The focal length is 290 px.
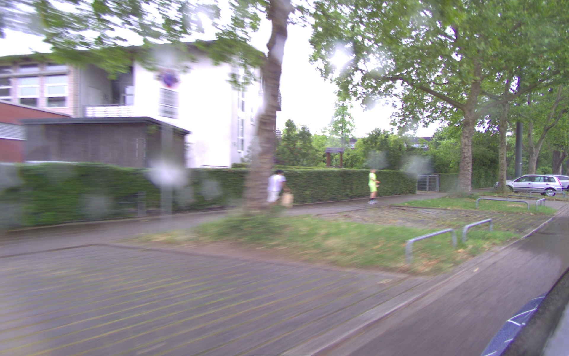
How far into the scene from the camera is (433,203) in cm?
1326

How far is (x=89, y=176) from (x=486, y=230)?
9961mm

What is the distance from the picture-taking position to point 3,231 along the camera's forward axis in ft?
21.4

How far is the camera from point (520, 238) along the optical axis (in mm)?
7427

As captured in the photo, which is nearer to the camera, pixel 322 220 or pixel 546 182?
pixel 322 220

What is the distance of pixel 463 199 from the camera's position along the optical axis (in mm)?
14652

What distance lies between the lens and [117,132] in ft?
32.8

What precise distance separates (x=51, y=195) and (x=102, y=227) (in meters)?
1.49

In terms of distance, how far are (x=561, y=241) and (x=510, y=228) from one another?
1.58 metres

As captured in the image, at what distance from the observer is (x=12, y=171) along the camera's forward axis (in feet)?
22.1

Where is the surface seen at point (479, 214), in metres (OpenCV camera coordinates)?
(7.25, 1.42, 10.75)

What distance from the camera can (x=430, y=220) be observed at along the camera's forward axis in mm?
9551

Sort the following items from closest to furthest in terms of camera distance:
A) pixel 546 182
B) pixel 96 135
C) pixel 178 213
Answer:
pixel 178 213 < pixel 96 135 < pixel 546 182

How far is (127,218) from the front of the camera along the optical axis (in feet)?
26.9

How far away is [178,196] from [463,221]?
29.2 ft

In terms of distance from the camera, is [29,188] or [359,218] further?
[359,218]

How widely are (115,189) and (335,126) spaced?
31198mm

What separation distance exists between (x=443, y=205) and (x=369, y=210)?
168 inches

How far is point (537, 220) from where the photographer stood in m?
9.85

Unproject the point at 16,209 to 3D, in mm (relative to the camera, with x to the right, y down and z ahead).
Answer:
(-6028, 759, 6718)

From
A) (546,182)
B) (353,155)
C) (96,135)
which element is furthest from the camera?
(353,155)

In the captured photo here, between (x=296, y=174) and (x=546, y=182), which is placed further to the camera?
(x=546, y=182)

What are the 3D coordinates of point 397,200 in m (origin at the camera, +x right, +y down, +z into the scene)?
(5.79, 1.22, 14.57)
